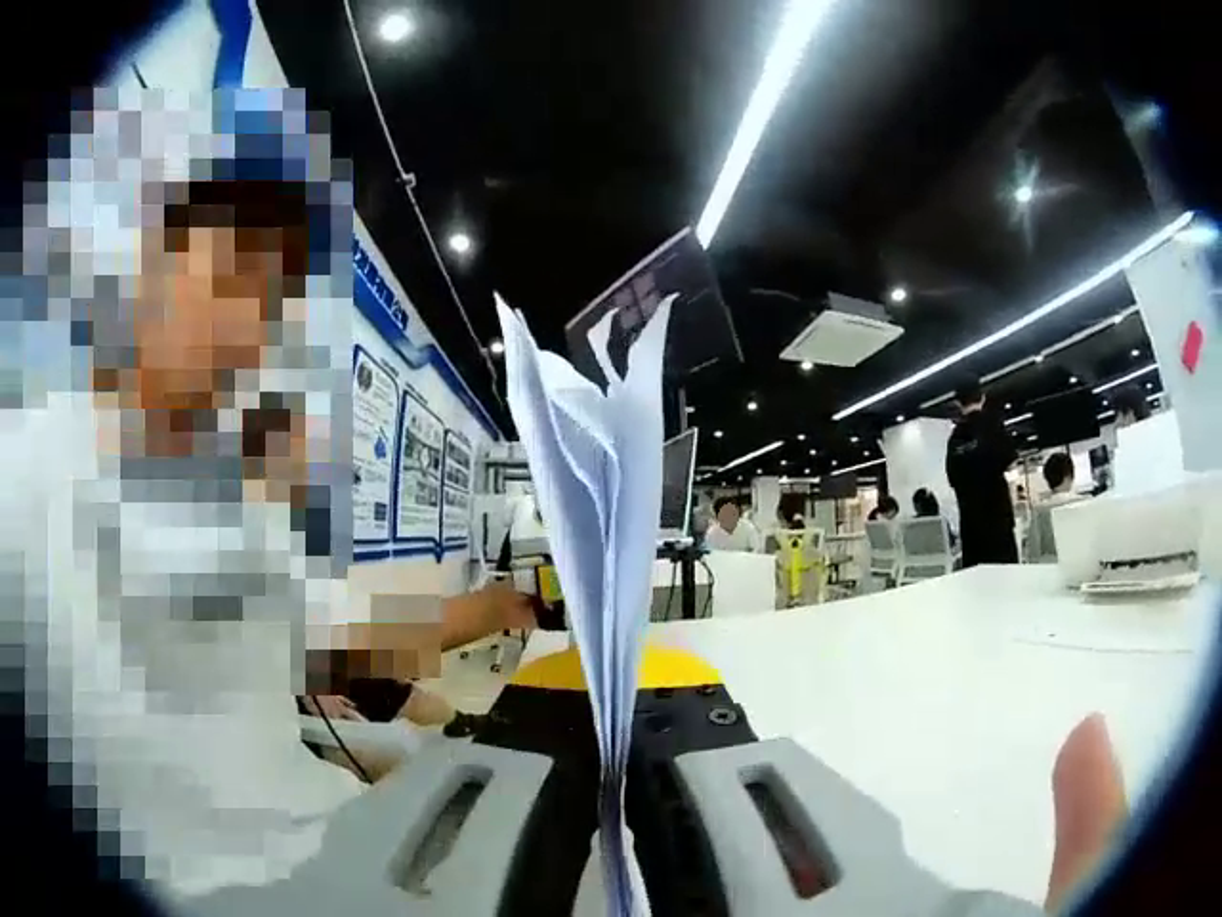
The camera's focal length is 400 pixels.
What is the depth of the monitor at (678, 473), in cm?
95.9
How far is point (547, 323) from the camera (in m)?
3.662
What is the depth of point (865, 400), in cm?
450.6
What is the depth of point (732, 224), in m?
2.314
